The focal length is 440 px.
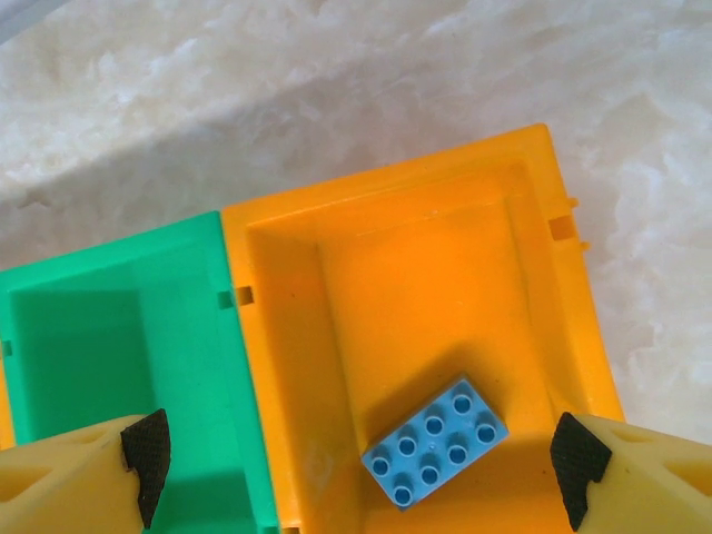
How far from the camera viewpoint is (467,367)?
0.710 ft

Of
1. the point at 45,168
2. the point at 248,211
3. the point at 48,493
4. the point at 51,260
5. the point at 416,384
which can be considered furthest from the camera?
the point at 45,168

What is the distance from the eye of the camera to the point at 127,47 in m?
0.274

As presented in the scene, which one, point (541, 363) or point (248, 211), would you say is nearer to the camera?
point (248, 211)

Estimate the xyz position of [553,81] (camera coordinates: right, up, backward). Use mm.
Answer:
(96, 92, -211)

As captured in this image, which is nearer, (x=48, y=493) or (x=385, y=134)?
(x=48, y=493)

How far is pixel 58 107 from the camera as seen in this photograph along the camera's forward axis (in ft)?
0.944

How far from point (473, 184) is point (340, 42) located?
0.128 m

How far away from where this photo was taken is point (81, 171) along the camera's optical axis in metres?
0.282

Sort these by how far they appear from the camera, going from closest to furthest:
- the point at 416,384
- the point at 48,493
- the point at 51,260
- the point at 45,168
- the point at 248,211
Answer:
the point at 48,493 → the point at 248,211 → the point at 51,260 → the point at 416,384 → the point at 45,168

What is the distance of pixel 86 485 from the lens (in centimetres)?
6.9

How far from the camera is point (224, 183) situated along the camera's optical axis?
25.6cm

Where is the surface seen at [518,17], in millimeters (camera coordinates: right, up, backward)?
(81, 126, -215)

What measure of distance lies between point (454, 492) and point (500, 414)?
4.5 centimetres

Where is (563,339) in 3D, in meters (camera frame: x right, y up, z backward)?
(0.071, -0.023, -0.149)

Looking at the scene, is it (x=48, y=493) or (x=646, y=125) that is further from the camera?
(x=646, y=125)

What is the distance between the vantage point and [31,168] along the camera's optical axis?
0.293 m

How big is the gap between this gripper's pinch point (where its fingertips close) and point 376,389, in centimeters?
13.7

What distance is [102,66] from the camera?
0.279m

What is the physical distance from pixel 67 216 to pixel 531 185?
0.937ft

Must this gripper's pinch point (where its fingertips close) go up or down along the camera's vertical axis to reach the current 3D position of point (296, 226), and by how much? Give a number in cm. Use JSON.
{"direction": "up", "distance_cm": 5.4}

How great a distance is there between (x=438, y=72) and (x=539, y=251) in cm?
11.8

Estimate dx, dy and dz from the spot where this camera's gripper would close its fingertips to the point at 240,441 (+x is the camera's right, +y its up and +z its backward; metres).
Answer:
(-0.044, -0.028, -0.071)

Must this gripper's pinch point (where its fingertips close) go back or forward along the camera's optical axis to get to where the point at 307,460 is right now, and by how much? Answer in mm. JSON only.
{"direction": "forward", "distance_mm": 76}

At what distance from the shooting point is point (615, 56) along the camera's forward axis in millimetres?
204

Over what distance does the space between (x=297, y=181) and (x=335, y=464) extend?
146 mm

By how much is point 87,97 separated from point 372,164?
0.649ft
